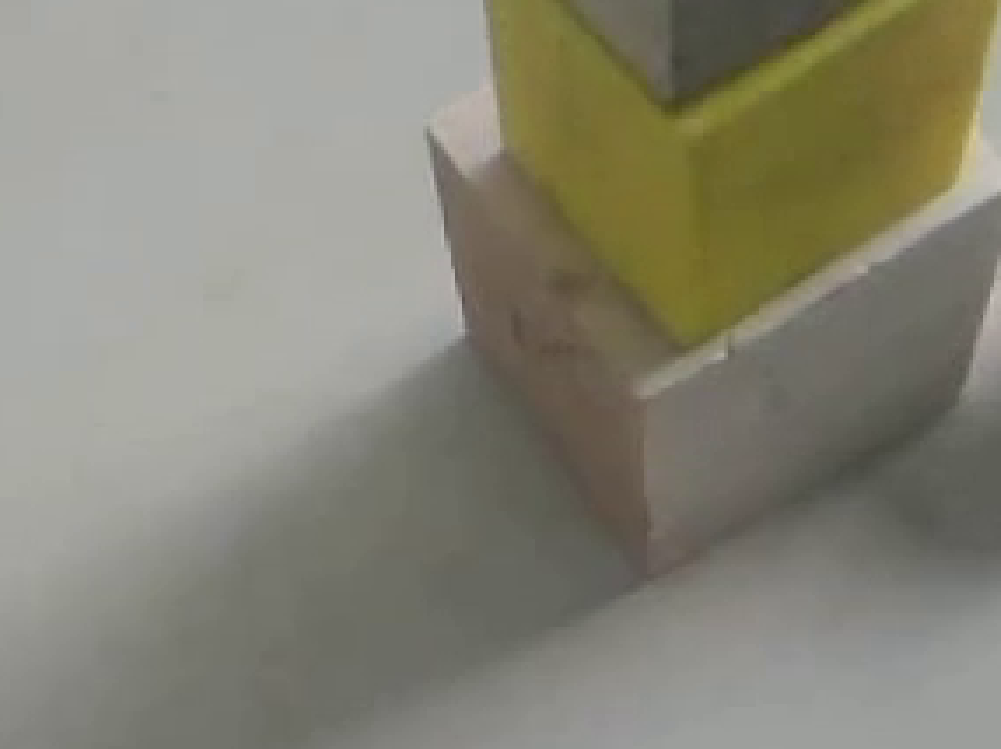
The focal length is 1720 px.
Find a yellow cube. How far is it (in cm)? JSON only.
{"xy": [719, 197], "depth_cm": 27.9}
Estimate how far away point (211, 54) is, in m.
0.477
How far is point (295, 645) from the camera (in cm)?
39.6
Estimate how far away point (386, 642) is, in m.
0.392
